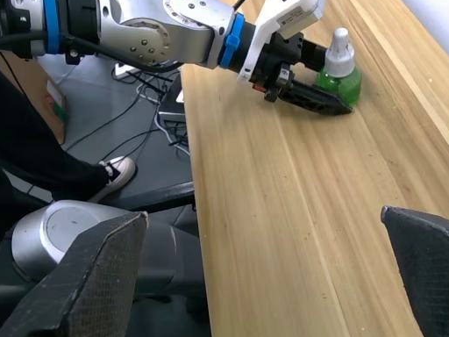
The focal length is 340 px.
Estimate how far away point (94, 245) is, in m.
0.074
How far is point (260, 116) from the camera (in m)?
0.396
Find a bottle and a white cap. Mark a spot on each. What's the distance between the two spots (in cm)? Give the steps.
Bottle: pixel (338, 77), depth ≈ 35.4 cm
White cap: pixel (338, 57), depth ≈ 33.9 cm
Gap in the image plane ≈ 1.6 cm
Depth gap = 35.4 − 33.9 = 1.5 cm
Total distance = √(gap in the image plane² + depth gap²) = √(1.6² + 1.5²) = 2.2 cm
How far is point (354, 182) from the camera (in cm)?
32.7
